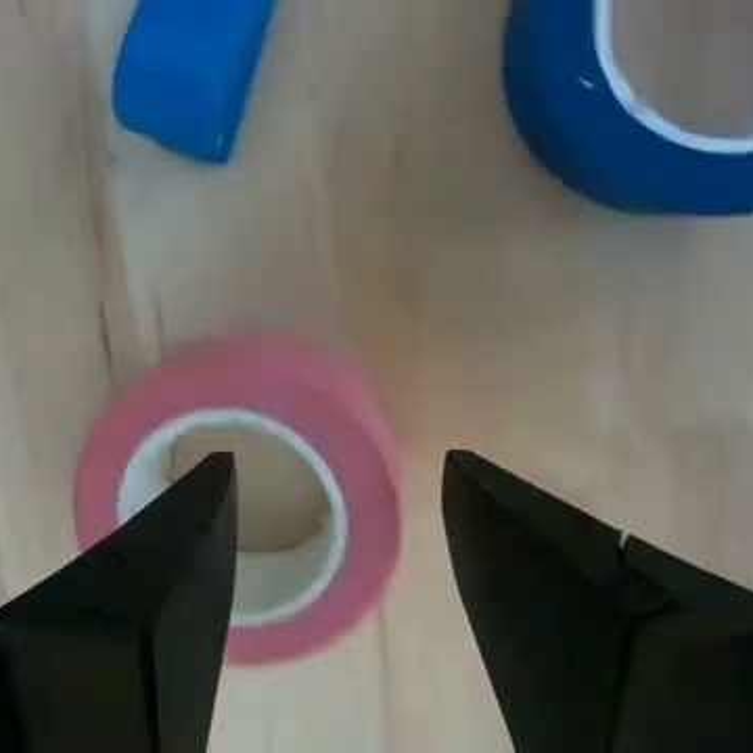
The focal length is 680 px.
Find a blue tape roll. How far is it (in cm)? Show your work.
Pixel: (191, 51)
Opposite edges: (121, 47), (249, 84)
Size in the image = √((249 - 121)² + (84 - 47)²) = 133 px
Physical size ≈ 2.3 cm
Depth = focal length × physical size / size in the image = 680 × 2.3 / 133 = 11.8 cm
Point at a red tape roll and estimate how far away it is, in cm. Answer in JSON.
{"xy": [260, 383], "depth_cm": 12.7}
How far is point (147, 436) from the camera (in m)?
0.133
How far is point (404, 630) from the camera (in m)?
0.157
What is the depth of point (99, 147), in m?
0.138
